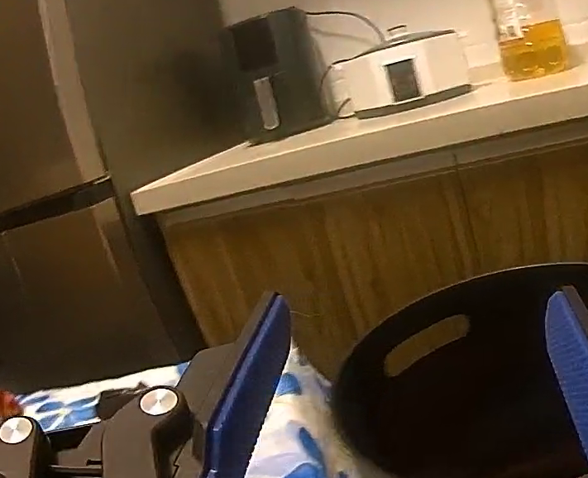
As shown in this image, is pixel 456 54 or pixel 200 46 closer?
pixel 456 54

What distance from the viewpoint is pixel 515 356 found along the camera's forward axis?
37.5cm

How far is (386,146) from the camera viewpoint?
78.9 centimetres

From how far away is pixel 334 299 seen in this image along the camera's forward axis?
940 millimetres

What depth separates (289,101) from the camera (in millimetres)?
1158

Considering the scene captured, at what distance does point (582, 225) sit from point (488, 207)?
15.9cm

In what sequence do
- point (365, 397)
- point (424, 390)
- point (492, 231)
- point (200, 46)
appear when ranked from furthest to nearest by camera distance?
point (200, 46) → point (492, 231) → point (424, 390) → point (365, 397)

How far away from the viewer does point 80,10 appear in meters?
0.909

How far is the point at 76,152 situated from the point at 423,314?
0.767 meters

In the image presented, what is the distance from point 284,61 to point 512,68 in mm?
526

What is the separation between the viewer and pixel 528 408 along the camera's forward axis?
0.384 metres

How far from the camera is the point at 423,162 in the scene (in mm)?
788

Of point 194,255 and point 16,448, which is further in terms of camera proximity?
point 194,255

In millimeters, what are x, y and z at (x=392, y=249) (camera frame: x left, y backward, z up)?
(-167, -861, -18)

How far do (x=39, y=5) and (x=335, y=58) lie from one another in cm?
79.6

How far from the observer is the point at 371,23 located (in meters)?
1.244

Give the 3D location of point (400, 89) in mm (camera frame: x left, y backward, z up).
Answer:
(-208, -972, 297)

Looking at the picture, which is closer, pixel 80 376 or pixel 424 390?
pixel 424 390

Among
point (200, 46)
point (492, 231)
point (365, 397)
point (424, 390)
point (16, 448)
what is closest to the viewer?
point (16, 448)

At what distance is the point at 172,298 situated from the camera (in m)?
1.078

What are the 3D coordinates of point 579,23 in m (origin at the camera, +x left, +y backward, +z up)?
(-0.693, -1.041, 0.533)

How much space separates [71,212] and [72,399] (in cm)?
49.4

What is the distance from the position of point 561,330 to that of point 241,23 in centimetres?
119.7
